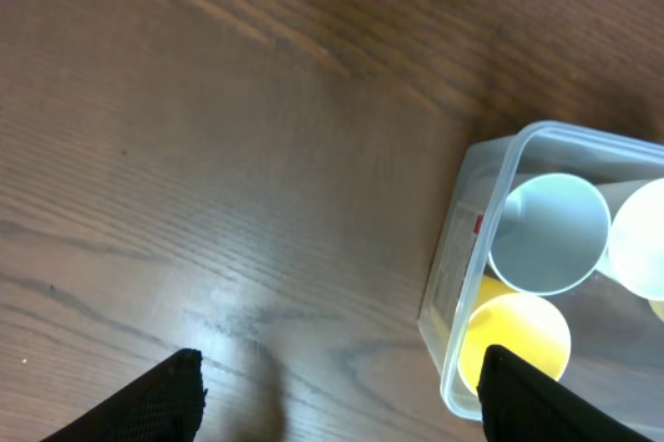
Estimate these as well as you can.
the container at <635, 372> or the yellow cup at <517, 321> closer to fingers
Answer:
the yellow cup
